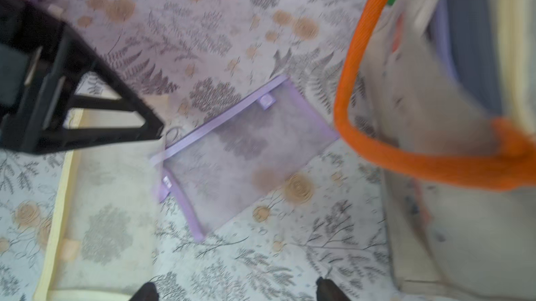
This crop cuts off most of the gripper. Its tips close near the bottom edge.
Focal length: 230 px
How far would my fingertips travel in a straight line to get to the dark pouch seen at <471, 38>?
23.9cm

